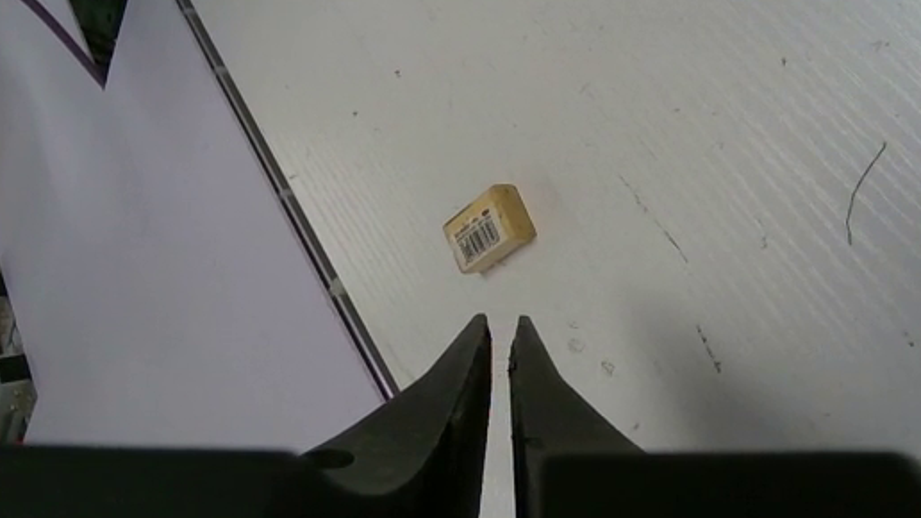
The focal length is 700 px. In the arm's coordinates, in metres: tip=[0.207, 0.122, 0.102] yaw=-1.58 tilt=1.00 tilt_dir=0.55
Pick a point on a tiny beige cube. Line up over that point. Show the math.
Tiny beige cube: pixel (489, 227)
Spot straight below the gripper: (699, 287)
Offset right in the image ~ -0.079 m
Offset up in the image ~ 0.016 m
Image right, in the arm's axes = (cos(yaw), sin(yaw)) = (cos(-1.58), sin(-1.58)) = (-0.009, -1.000)
Image up, in the arm's axes = (-sin(yaw), cos(yaw)) = (1.000, -0.009)
Move = offset right * image right + offset up * image up = -0.079 * (-0.009, -1.000) + 0.016 * (1.000, -0.009) = (0.017, 0.079) m
New position = tip + move = (0.207, 0.122) + (0.017, 0.079) = (0.224, 0.201) m
Length of the move = sqrt(0.017**2 + 0.079**2) = 0.081 m
Lined up to begin with (within 0.02 m)? 0.081 >= 0.02, so no
